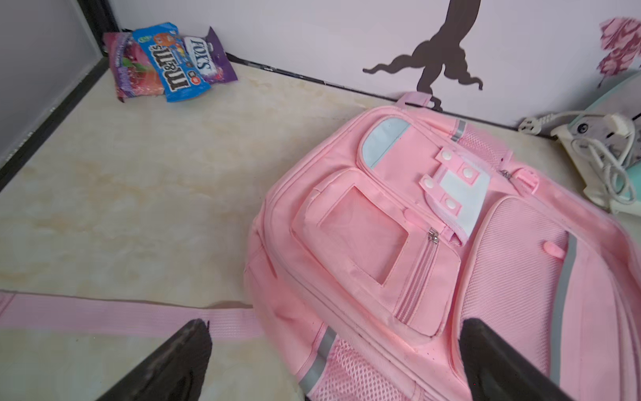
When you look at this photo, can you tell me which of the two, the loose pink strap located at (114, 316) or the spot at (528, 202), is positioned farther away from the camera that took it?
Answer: the spot at (528, 202)
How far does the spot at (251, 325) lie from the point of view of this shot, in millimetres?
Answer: approximately 274 millimetres
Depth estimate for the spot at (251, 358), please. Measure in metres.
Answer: approximately 0.261 metres
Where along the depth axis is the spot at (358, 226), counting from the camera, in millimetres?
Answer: approximately 256 millimetres
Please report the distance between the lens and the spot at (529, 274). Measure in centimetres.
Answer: approximately 26.2 centimetres
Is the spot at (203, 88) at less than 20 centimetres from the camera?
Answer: no
